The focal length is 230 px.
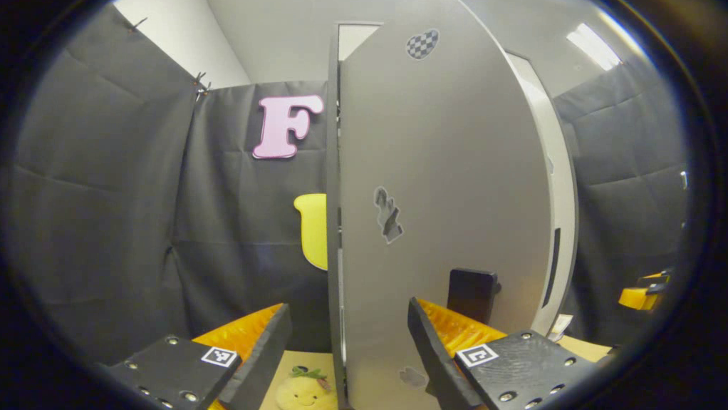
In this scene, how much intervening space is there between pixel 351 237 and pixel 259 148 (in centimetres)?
76.0

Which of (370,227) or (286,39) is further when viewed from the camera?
(286,39)

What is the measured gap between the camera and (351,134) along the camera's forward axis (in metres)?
0.304

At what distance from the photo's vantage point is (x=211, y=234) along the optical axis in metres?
0.762

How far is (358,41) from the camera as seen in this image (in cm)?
33.6

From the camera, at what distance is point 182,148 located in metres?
0.747

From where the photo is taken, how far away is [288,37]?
1628 millimetres

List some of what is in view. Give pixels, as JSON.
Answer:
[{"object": "small yellow plush toy", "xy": [306, 393]}, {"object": "dark handle", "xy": [471, 294]}]

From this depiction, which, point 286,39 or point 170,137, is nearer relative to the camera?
point 170,137

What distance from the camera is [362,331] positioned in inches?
10.67

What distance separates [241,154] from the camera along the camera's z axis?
0.830 m

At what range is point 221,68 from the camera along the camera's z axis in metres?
1.493

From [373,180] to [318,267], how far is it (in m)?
0.668

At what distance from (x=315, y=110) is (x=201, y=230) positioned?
29.98 inches

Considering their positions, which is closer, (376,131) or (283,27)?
(376,131)

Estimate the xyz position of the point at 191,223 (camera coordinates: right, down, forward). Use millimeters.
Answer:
(-709, 100, 745)

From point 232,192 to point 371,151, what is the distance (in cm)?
76.0

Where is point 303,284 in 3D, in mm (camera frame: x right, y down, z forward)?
(-229, 356, 815)
